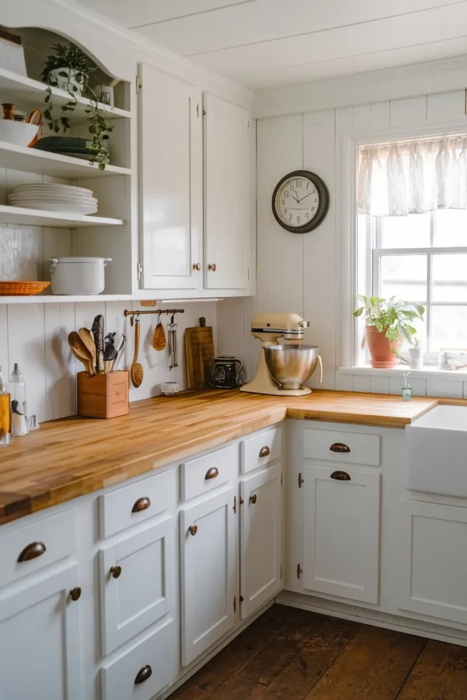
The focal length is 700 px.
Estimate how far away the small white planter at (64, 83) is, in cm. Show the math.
Opposite edges: (49, 72), (83, 87)
Actual size parallel to the image plane: about 13.2 cm
Size in the image = sqrt((83 - 49)^2 + (87 - 72)^2) = 37 px
Depth = focal length * actual size / size in the image = 700 * 13.2 / 37 = 249.7 cm
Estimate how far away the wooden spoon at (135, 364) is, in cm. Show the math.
Opposite edges: (136, 315), (136, 388)
Actual size parallel to the image plane: about 33.1 cm
Size in the image = 388 - 315 = 73 px
Depth = focal length * actual size / size in the image = 700 * 33.1 / 73 = 317.4 cm
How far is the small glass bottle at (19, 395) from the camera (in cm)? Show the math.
Opposite edges: (15, 363), (20, 436)
Actual size parallel to the image plane: about 25.6 cm
Size in the image = sqrt((20 - 15)^2 + (436 - 363)^2) = 73 px
Depth = focal length * actual size / size in the image = 700 * 25.6 / 73 = 245.5 cm
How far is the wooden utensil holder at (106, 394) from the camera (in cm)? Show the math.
Opposite edges: (76, 394), (129, 394)
Actual size parallel to the image plane: about 21.0 cm
Size in the image = 129 - 76 = 53 px
Depth = focal length * actual size / size in the image = 700 * 21.0 / 53 = 277.4 cm
